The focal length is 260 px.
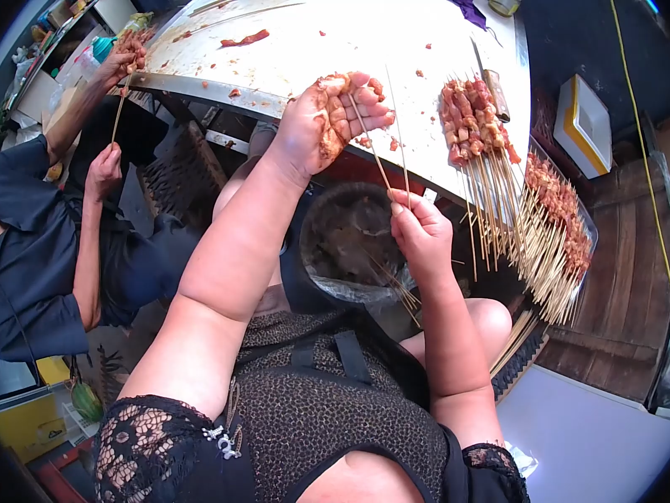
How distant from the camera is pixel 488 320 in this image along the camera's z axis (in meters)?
0.363

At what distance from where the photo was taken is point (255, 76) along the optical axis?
0.331 m

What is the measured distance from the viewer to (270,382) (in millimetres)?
226

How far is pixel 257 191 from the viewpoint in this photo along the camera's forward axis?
25.3 cm

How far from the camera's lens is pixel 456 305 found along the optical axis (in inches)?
11.73

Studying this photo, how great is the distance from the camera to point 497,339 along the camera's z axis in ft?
1.138

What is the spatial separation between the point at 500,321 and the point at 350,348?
256mm

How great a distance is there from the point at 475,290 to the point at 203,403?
0.967 meters

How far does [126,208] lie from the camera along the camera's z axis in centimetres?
78.7

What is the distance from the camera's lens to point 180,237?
35.5 cm

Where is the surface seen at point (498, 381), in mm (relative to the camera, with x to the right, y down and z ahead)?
(464, 375, 557)

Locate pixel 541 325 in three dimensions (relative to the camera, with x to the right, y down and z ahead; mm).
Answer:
(634, 235, 583)

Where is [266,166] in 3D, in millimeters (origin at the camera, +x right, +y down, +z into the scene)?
(-71, -87, 250)

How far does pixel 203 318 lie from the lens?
23.9 centimetres
